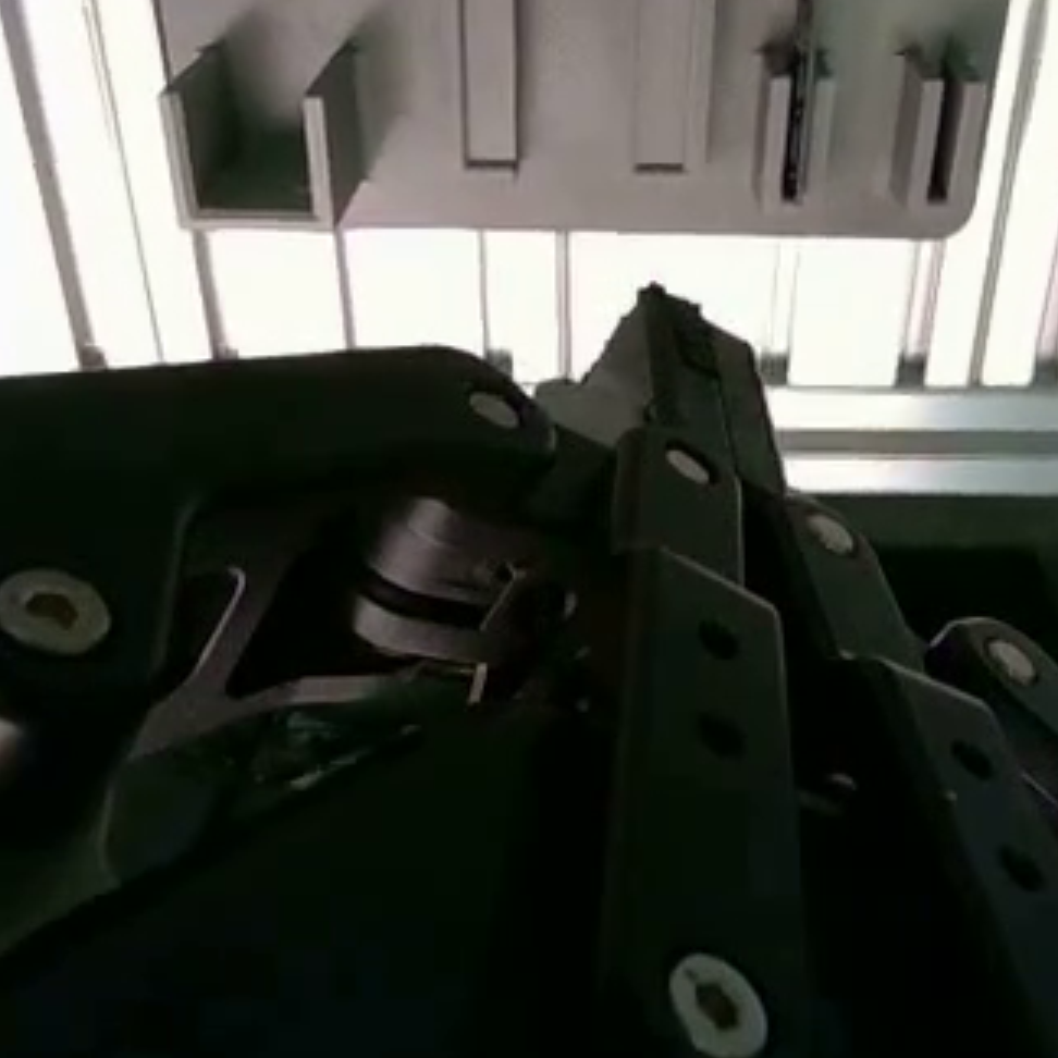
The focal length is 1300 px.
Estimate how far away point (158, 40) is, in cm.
32.7
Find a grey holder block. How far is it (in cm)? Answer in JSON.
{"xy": [259, 174], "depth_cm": 32.7}
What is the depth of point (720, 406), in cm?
14.9
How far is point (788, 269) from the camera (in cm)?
35.9
